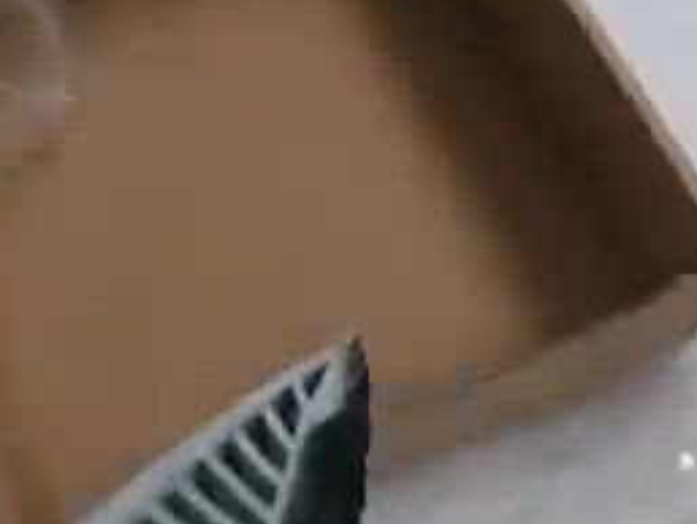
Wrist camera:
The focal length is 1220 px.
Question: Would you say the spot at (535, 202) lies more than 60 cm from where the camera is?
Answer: no

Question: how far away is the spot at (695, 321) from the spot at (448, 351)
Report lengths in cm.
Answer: approximately 5.7 cm

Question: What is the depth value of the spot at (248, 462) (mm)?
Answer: approximately 107 mm

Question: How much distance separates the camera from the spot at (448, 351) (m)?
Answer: approximately 0.285 m

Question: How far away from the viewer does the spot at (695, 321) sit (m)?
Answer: approximately 0.264 m

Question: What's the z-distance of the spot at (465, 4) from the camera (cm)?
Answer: approximately 31.1 cm

